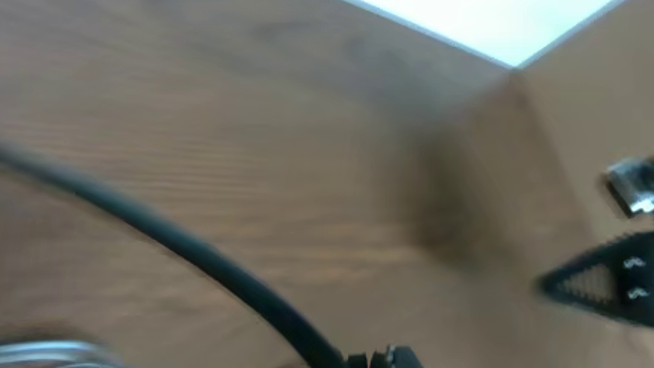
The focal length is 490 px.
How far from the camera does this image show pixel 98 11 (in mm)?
362

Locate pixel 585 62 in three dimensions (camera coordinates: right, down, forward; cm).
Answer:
(49.2, -23.1, 89.8)

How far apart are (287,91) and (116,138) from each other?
0.583 ft

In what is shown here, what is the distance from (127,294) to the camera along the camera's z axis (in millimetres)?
285

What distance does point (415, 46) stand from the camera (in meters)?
0.707

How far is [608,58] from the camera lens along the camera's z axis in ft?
2.851

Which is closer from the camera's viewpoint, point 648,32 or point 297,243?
point 297,243

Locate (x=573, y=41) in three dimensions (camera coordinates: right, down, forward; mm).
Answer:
(476, -275, 913)

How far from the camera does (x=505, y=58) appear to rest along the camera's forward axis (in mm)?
927

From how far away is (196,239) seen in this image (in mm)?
328

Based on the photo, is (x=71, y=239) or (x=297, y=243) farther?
(x=297, y=243)

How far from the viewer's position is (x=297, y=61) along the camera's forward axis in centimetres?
49.7

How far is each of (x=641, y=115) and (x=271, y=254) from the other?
78.0 cm

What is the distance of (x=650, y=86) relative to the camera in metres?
0.819

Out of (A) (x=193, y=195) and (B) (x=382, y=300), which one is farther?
(B) (x=382, y=300)

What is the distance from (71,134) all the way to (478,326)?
409 mm

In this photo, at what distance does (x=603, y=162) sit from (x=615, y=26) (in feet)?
0.815

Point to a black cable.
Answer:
[214, 269]
